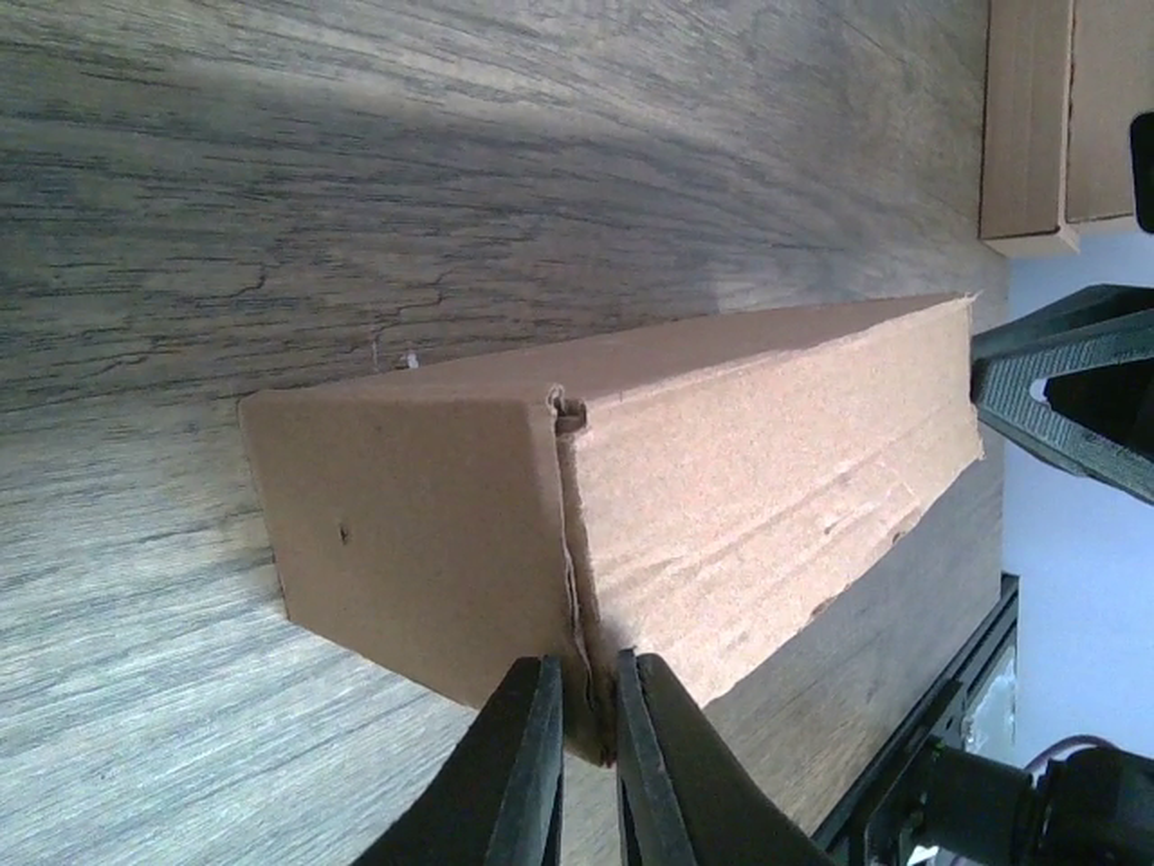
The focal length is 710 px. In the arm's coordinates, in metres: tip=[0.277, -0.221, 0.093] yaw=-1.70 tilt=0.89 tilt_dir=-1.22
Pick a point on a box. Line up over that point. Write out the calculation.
Box: at (671, 491)
Going straight down, the gripper lands at: (588, 696)
Error right in the picture ≈ 0.012 m
Error up in the picture ≈ 0.027 m
Picture right, in the arm's axes = (cos(yaw), sin(yaw)) = (cos(-1.70), sin(-1.70)) = (-0.129, -0.992)
Picture up, in the arm's axes = (-sin(yaw), cos(yaw)) = (0.992, -0.129)
Move = error right * picture right + error up * picture up = 0.012 * (-0.129, -0.992) + 0.027 * (0.992, -0.129) = (0.025, -0.015) m
New position = tip + move = (0.277, -0.221) + (0.025, -0.015) = (0.302, -0.236) m
Distance to move = sqrt(0.025^2 + (-0.015)^2) = 0.029 m
Already lined up (within 0.02 m)? 0.029 >= 0.02, so no
